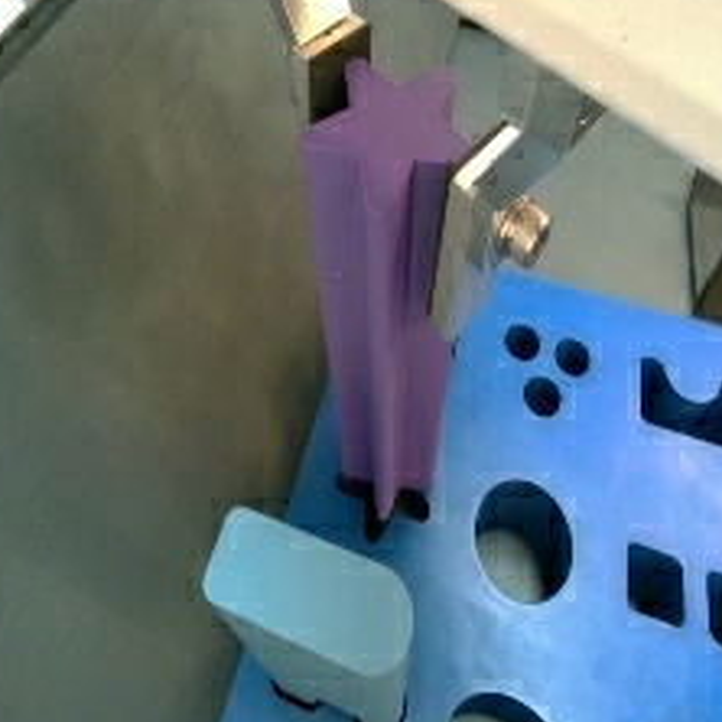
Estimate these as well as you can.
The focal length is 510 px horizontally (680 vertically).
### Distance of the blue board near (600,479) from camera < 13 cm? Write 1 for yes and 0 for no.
0

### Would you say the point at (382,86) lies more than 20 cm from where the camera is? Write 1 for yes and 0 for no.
0

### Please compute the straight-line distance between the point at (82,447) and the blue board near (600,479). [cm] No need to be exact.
Approximately 23 cm.

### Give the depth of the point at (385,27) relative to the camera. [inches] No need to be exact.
About 16 in from the camera.

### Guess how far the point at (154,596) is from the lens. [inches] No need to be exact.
Somewhere near 9 in.

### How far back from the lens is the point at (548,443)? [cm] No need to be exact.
25 cm.

